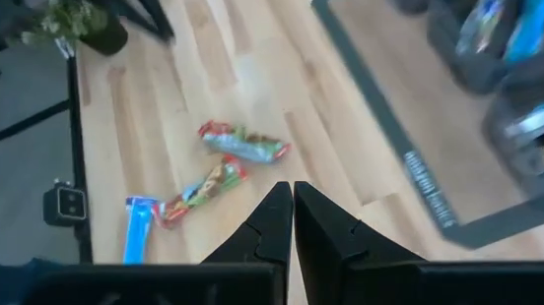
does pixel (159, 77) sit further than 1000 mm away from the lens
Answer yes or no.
No.

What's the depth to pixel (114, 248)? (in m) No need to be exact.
I'd estimate 0.44 m.

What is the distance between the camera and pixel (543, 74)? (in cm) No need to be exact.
The camera is 34 cm from pixel (543, 74).

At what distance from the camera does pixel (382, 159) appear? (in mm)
Approximately 392 mm.

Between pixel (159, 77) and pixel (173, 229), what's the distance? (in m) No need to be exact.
About 0.25 m.

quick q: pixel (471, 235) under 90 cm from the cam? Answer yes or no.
Yes.

